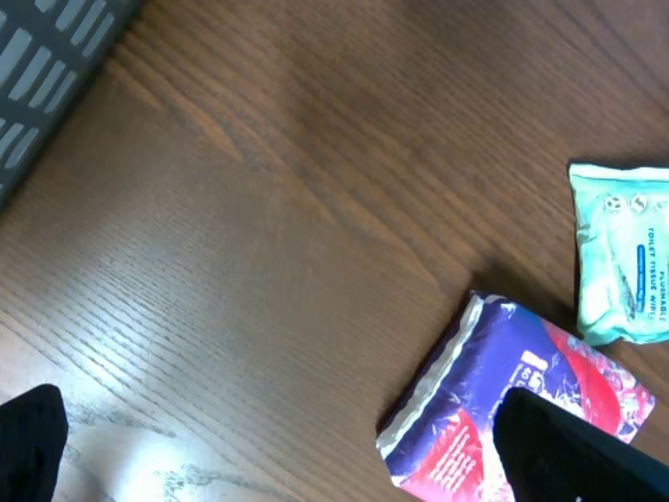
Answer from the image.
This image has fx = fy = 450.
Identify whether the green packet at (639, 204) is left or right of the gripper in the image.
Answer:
right
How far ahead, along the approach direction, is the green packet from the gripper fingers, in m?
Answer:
roughly 0.215 meters
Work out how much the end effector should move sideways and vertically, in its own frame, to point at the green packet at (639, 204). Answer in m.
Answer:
right: 0.244 meters, then down: 0.032 meters
